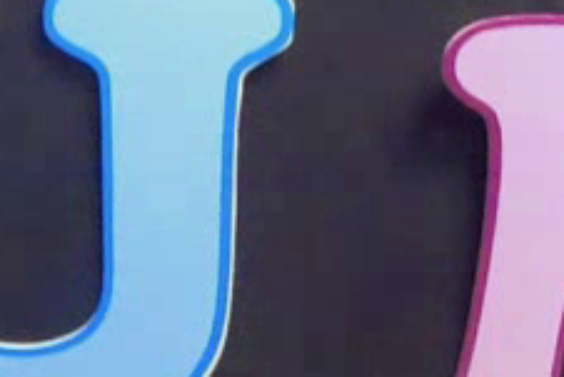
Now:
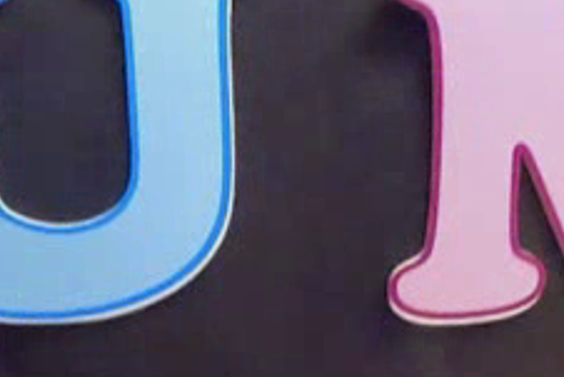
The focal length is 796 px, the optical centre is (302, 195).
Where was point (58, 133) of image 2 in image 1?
[12, 235]
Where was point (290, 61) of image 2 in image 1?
[306, 159]
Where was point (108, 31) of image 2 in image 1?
[82, 111]
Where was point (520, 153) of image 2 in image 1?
out of view
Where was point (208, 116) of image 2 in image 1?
[203, 227]
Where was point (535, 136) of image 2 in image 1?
out of view
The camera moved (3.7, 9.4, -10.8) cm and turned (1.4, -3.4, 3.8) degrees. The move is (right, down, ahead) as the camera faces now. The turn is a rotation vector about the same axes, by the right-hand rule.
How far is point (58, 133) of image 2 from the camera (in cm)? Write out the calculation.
Match in image 1: (12, 235)
Lens distortion: too large to triangulate
Depth by eye: about 53.4 cm
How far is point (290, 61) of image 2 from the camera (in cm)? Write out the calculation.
Match in image 1: (306, 159)
Lens distortion: too large to triangulate
Depth by eye: about 54.4 cm
